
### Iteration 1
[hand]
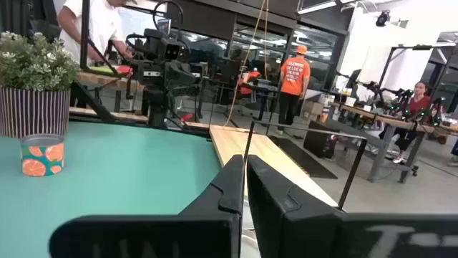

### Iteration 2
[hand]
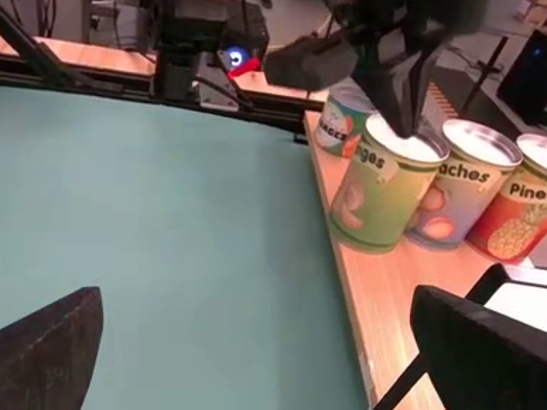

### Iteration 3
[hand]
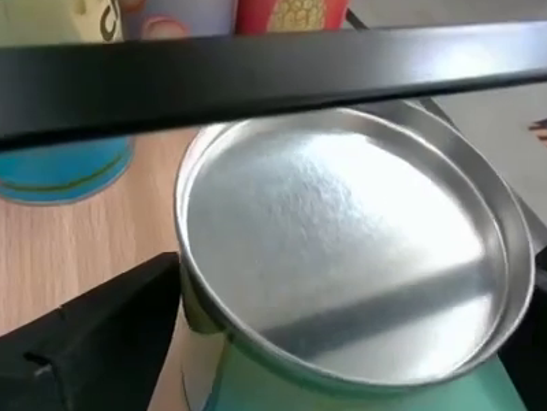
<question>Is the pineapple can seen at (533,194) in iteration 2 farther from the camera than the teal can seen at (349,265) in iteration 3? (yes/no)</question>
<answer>yes</answer>
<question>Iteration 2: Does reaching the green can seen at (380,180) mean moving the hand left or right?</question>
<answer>right</answer>
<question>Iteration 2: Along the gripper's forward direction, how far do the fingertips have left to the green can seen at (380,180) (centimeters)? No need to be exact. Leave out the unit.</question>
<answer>26</answer>
